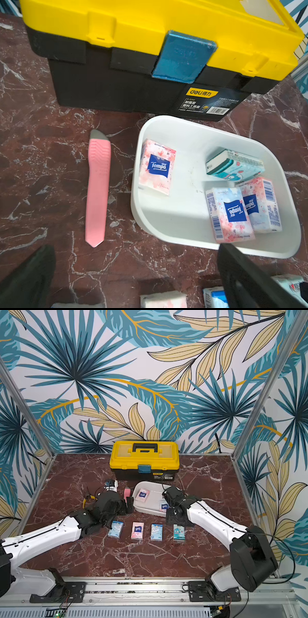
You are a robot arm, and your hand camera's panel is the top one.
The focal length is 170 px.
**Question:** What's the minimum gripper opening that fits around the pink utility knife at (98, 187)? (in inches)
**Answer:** 1.1in.

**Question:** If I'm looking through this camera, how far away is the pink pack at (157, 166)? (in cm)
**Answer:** 25.9cm.

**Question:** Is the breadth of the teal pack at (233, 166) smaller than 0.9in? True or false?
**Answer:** False.

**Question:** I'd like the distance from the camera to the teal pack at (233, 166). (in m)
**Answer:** 0.278m.

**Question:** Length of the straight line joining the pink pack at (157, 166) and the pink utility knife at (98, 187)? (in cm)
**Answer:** 9.0cm.

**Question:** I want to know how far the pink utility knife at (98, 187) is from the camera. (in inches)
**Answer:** 9.6in.

